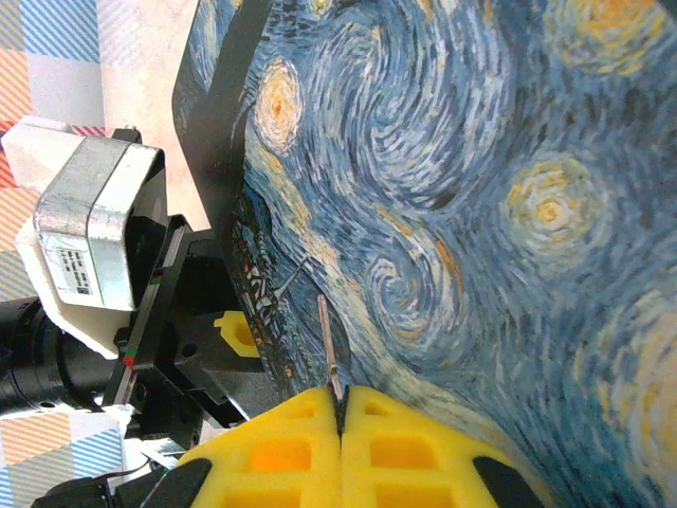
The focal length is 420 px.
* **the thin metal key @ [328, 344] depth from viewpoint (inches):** 4.0
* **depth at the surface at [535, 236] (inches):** 2.4
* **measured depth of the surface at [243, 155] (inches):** 5.1
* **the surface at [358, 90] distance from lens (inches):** 3.4
